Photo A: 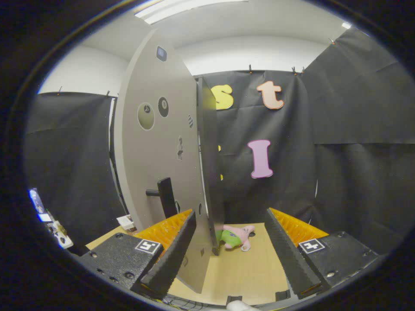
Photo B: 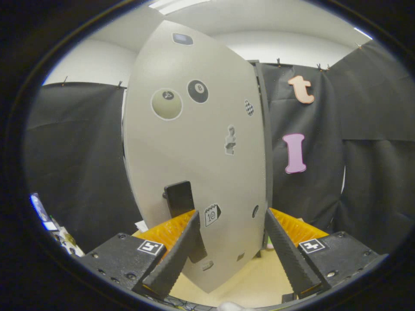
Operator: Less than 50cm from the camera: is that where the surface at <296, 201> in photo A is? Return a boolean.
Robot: false
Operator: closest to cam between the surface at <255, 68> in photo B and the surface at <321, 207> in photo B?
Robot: the surface at <255, 68> in photo B
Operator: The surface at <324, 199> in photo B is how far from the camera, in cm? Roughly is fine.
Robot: about 70cm
